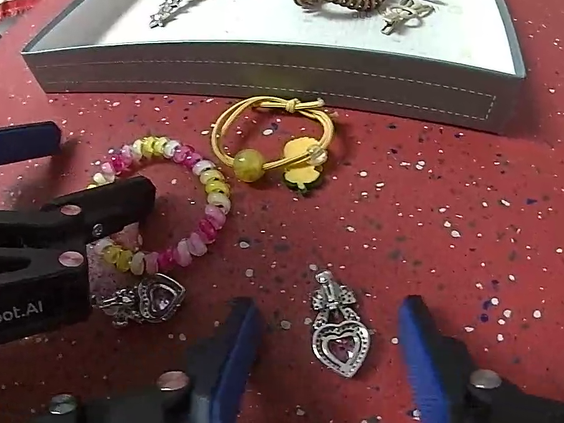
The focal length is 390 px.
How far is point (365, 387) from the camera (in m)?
0.12
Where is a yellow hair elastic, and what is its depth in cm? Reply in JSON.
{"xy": [248, 164], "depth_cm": 15.1}
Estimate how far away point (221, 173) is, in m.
0.15
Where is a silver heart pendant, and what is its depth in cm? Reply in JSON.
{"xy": [342, 332], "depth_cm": 12.1}
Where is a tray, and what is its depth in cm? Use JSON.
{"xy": [456, 68], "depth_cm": 14.5}
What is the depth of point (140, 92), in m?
0.19
